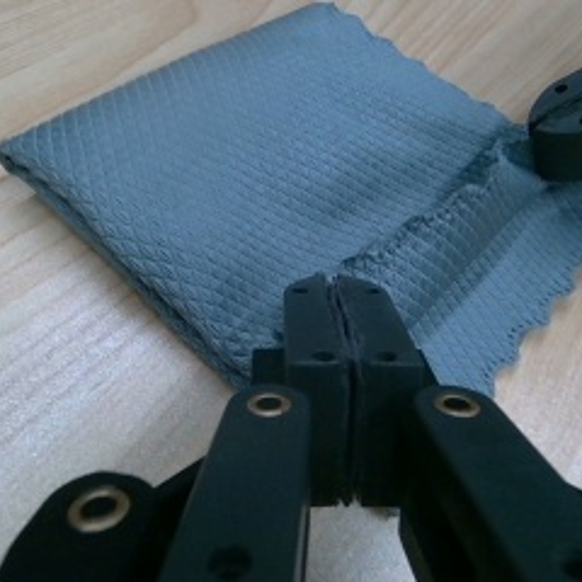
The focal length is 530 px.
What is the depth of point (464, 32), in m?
0.202
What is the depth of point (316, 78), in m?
0.157
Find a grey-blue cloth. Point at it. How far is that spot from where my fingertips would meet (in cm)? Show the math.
Where the fingertips would meet: pixel (324, 326), depth ≈ 11.4 cm
Grey-blue cloth: pixel (287, 161), depth ≈ 12.7 cm
Ahead = object depth − fingertip depth = 12.7 − 11.4 = 1.3 cm
Right of the fingertips ≈ -0.8 cm
Down from the fingertips ≈ -3.9 cm
Straight-line distance = √(ahead² + right² + down²) = √(1.3² + (-0.8)² + (-3.9)²) = 4.2 cm
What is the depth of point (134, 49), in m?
0.163
